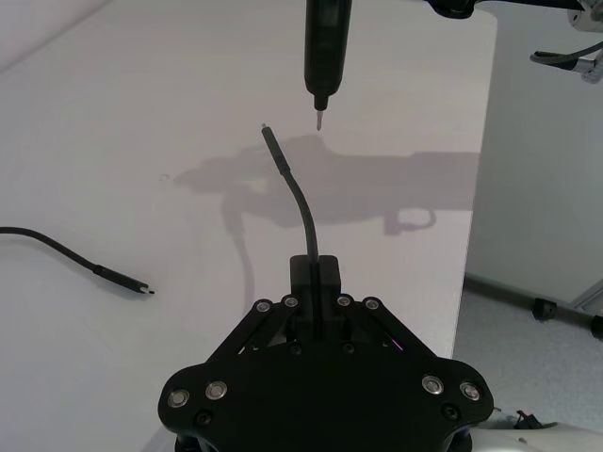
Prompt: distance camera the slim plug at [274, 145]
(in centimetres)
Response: 34 centimetres

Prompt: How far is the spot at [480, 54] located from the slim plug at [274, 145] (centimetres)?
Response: 29 centimetres

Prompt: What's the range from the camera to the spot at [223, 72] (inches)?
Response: 17 inches

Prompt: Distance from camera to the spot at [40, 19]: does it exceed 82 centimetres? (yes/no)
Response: no

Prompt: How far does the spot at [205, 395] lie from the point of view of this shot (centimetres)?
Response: 10 centimetres

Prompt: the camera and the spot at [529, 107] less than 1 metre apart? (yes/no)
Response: yes

